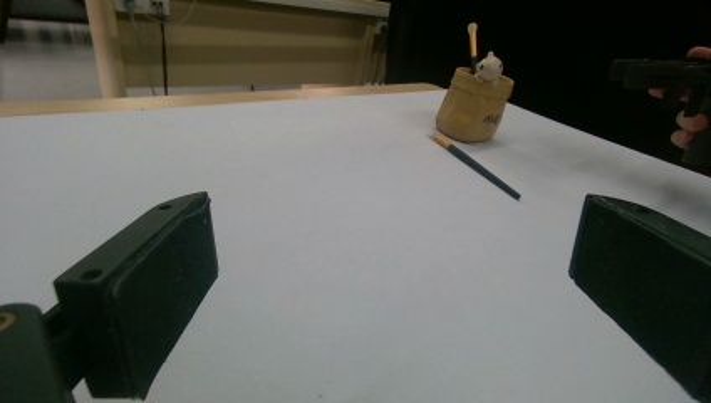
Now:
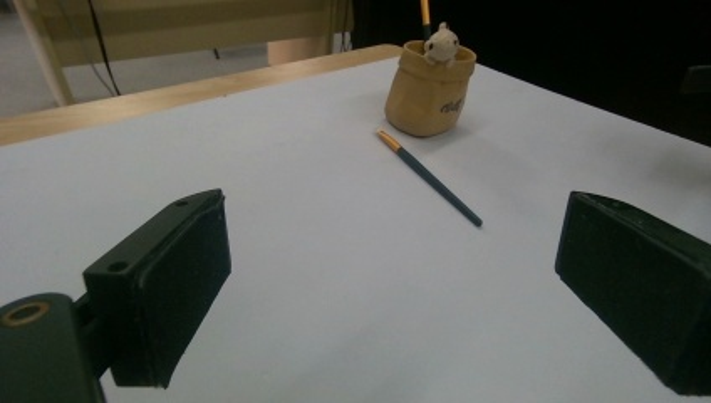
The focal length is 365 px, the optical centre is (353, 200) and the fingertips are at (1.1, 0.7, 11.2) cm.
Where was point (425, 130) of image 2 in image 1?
[469, 136]
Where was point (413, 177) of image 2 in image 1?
[462, 167]
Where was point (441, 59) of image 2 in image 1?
[488, 78]
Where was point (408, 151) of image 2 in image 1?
[458, 148]
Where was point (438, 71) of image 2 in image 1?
[485, 87]
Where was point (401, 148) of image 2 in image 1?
[451, 145]
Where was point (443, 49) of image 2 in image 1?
[491, 70]
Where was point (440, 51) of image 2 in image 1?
[488, 71]
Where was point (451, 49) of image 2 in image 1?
[497, 71]
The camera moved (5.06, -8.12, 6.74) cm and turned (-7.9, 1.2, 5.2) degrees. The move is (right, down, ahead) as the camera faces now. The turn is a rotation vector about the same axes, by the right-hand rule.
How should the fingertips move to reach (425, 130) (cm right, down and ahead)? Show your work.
In image 1: (469, 136)
Lens distortion: small
Without the rotation = (469, 136) rotated by (7.9, -1.2, -5.2) degrees = (456, 73)
Shift in y = 73 - 130 = -57 px
Pixels from centre = 73 - 200 = -127 px
Depth = (focal length × move down - pixels from centre × move ahead) / shift = (365 × (-8.12) - (-127) × 6.74) / (-57) = (-2963.8 - (-855.98)) / (-57) = -2107.82 / (-57) = 37.0 cm
Right of the camera = (x - centre x) × depth / focal length = (425 - 353) × 37.0 / 365 = 7.3 cm
Down from the camera = (y - centre y) × depth / focal length = (130 - 200) × 37.0 / 365 = -7.1 cm
Offset = (right, down, depth) - fingertips = (7.3, -7.1, 37.0) - (1.1, 0.7, 11.2) = (6.2, -7.8, 25.8) cm
Would the fingertips close on that exact spot? no
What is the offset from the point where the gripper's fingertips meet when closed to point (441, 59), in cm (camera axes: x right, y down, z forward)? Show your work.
In image 1: (488, 78)
Lens distortion: small
Without the rotation = (488, 78) rotated by (7.9, -1.2, -5.2) degrees = (473, 8)
Shift in y = 8 - 59 = -51 px
Pixels from centre = 8 - 200 = -192 px
Depth = (focal length × move down - pixels from centre × move ahead) / shift = (365 × (-8.12) - (-192) × 6.74) / (-51) = (-2963.8 - (-1294.08)) / (-51) = -1669.72 / (-51) = 32.7 cm
Right of the camera = (x - centre x) × depth / focal length = (441 - 353) × 32.7 / 365 = 7.9 cm
Down from the camera = (y - centre y) × depth / focal length = (59 - 200) × 32.7 / 365 = -12.6 cm
Offset = (right, down, depth) - fingertips = (7.9, -12.6, 32.7) - (1.1, 0.7, 11.2) = (6.8, -13.3, 21.5) cm
Would the fingertips close on that exact spot? no
